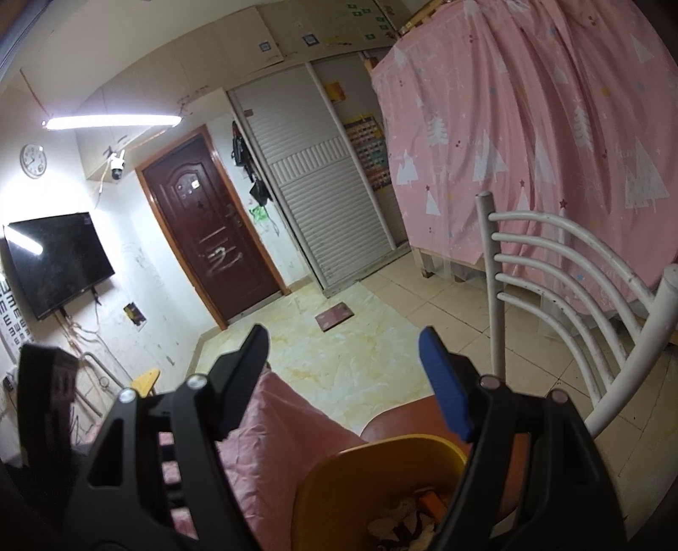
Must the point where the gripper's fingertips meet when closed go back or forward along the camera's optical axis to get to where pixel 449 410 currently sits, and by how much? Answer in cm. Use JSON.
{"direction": "back", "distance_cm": 5.3}

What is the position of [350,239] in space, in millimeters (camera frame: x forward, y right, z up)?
(2256, 57, 242)

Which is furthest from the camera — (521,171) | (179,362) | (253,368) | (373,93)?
(373,93)

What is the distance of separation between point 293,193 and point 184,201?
4.337 ft

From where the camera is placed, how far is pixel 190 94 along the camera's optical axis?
4.891 feet

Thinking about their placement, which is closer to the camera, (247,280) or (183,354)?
(183,354)

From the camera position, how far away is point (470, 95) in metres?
0.880

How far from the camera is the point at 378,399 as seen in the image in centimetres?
109.9

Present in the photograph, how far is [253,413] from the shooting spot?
0.279m

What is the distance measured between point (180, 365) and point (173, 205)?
162.8 cm

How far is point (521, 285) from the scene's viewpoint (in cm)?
32.8

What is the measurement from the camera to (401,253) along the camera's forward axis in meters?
2.410

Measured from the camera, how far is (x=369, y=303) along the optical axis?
1.931 metres

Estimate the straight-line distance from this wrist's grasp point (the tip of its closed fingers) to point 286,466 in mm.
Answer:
240

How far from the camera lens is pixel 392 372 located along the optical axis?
1.221 metres

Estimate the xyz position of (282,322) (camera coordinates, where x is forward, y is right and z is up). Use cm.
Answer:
(226.3, -54.8, -49.0)

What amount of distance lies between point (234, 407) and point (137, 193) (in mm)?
3047

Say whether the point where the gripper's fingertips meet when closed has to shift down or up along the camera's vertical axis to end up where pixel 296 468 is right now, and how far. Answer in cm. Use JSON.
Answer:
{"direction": "down", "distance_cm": 22.1}

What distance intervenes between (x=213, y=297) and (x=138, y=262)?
93.6 cm

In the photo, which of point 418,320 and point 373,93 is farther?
point 373,93

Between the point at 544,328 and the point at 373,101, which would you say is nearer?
the point at 544,328

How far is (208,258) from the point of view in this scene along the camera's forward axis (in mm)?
2522

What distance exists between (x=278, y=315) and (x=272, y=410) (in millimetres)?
2208

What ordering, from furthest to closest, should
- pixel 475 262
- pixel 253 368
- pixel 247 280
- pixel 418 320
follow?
pixel 247 280 → pixel 418 320 → pixel 475 262 → pixel 253 368

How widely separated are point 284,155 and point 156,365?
1970mm

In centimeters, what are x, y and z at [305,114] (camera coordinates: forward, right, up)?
(190.0, -31.6, 128.1)

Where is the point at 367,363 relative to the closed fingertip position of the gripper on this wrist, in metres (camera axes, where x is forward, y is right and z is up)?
(1.226, 0.127, -0.488)
